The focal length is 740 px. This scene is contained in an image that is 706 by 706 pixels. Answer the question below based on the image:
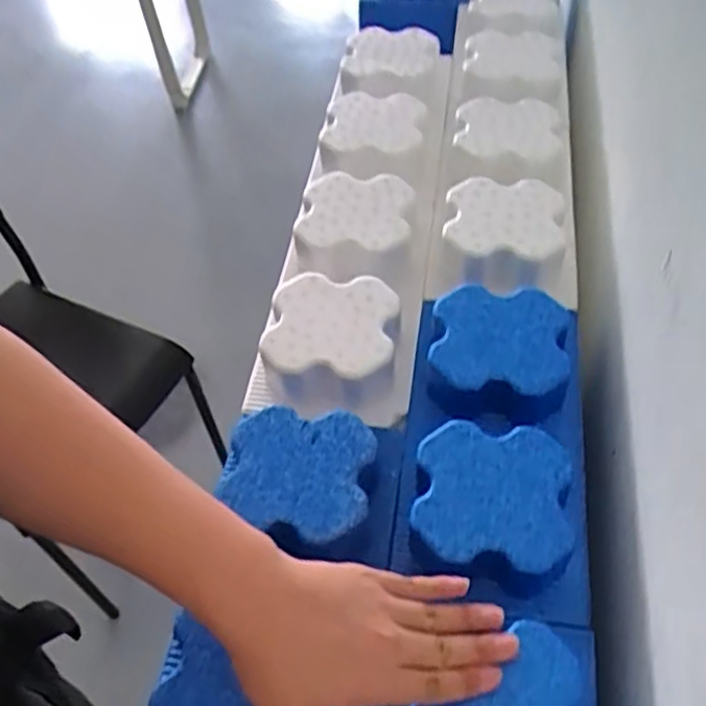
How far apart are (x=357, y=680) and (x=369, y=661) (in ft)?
0.040

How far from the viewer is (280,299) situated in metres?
0.674

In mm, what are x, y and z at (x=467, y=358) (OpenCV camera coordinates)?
(96, 5, 619)

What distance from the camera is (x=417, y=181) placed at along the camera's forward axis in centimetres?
78.0

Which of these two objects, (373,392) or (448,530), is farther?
(373,392)

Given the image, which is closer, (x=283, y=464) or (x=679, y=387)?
(x=679, y=387)

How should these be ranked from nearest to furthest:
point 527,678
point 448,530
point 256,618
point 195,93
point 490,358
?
point 256,618 → point 527,678 → point 448,530 → point 490,358 → point 195,93

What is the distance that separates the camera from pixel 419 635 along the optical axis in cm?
46.1

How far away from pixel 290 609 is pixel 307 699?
0.166ft

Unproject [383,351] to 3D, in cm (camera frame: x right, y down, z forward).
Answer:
(2.6, -0.1, 63.0)

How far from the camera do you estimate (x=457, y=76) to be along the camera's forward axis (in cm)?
87.1

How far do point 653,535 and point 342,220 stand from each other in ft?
1.320

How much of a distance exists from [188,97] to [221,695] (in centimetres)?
251.4

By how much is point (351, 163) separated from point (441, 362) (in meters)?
0.306

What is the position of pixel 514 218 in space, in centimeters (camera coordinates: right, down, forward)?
(16.0, -13.3, 73.0)

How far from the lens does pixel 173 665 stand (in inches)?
19.22

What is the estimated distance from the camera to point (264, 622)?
1.389 feet

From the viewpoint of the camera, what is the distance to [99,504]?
1.418ft

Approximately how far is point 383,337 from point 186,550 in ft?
0.902

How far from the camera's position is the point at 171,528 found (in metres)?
0.434

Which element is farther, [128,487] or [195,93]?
[195,93]

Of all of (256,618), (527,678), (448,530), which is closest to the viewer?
(256,618)

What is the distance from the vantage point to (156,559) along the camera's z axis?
0.431 meters
